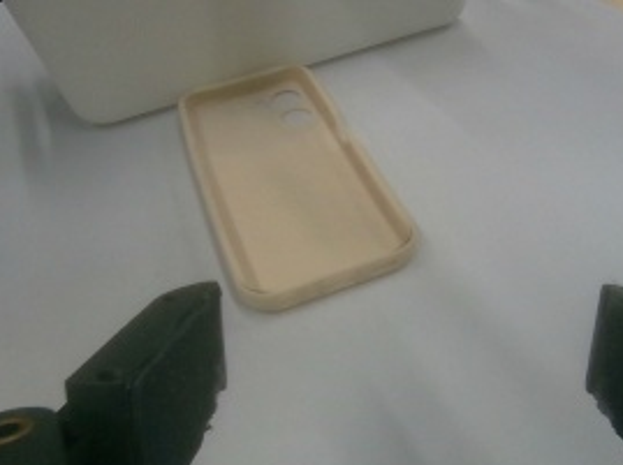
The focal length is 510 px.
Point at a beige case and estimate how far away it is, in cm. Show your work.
Position in the image: (316, 230)
Opposite edges: (206, 212), (366, 156)
Apparent size = sqrt((366 - 206)^2 + (212 - 156)^2) = 170 px
True size: about 8.5 cm
Depth = focal length * true size / apparent size = 510 * 8.5 / 170 = 25.5 cm
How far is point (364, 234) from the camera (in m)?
0.233
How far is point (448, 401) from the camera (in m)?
0.183
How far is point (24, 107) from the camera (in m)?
0.310
